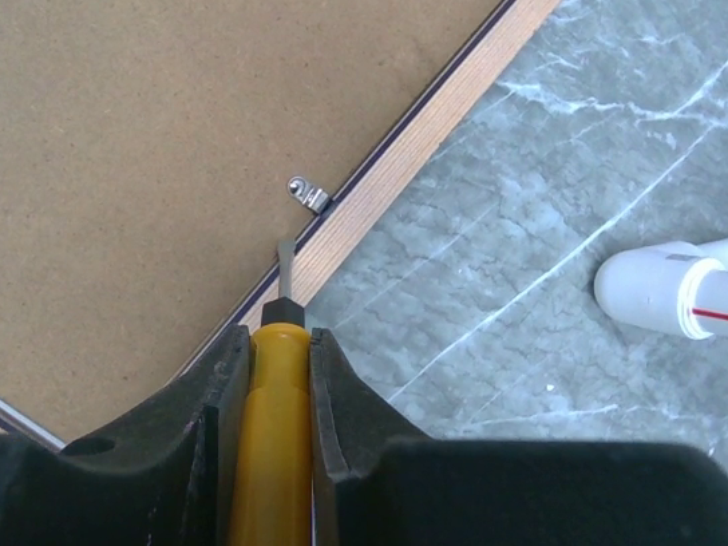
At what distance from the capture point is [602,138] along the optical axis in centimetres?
28.1

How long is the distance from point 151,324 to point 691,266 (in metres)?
0.207

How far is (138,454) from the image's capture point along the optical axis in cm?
6.8

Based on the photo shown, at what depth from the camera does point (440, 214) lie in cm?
24.4

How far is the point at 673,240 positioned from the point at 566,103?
0.321 feet

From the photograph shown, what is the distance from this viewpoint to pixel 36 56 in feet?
0.525

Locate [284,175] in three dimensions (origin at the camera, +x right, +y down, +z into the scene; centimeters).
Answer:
(-2.8, -3.4, 20.0)

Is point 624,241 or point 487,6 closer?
point 487,6

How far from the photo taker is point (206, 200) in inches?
7.43

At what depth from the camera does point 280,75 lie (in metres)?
0.195

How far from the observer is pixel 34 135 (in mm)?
162

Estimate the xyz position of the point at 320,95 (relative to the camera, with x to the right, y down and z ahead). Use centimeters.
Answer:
(-1.6, -6.2, 20.3)

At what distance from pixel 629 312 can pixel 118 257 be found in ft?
0.692

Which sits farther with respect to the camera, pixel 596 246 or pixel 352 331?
pixel 596 246

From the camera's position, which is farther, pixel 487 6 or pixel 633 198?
pixel 633 198

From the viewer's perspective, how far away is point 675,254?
25.8 cm

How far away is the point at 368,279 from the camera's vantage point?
0.231m

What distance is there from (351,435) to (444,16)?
190 mm

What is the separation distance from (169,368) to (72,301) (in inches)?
1.51

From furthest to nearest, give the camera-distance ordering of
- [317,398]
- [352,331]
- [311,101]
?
[352,331]
[311,101]
[317,398]

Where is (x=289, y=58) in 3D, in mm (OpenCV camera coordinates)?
(-26, -73, 196)

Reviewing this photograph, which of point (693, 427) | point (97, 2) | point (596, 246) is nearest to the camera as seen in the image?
point (97, 2)

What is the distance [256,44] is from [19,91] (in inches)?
2.97
